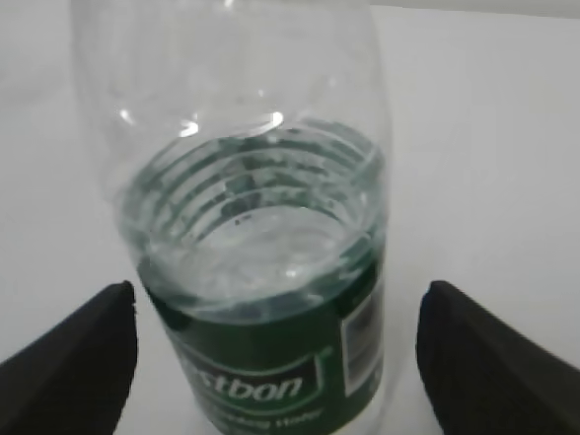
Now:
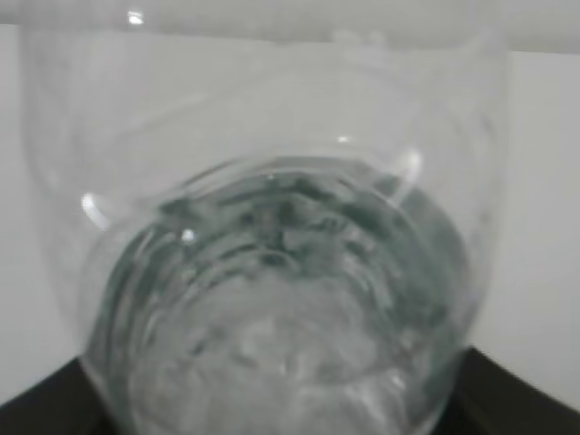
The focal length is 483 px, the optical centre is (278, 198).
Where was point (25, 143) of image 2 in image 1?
[81, 94]
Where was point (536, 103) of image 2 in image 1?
[554, 63]
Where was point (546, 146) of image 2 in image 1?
[562, 101]
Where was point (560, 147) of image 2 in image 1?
[574, 102]
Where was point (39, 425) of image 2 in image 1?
on the gripper
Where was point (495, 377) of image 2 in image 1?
on the gripper
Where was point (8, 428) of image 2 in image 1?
on the gripper
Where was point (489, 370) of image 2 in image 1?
on the gripper
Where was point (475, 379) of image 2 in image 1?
on the gripper
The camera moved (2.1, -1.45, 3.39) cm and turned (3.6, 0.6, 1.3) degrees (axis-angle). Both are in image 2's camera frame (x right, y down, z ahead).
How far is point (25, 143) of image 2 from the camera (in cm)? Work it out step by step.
Same point in image 1: (81, 94)
Lens distortion: small
Corrected for the turn = (81, 94) rotated by (-3.6, -0.6, -1.3) degrees = (75, 129)
Shift in x = 75 − 25 = 50 px
Pixels from centre = 75 − 278 = -203 px
Depth = (focal length × move right − pixels from centre × move ahead) / shift = (483 × 2.1 − (-203) × 3.39) / 50 = (1014.3 − (-688.17)) / 50 = 1702.47 / 50 = 34.0 cm
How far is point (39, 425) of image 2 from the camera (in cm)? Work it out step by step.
Same point in image 1: it moves with the camera, so can't triangulate
Estimated depth ≈ 6.4 cm
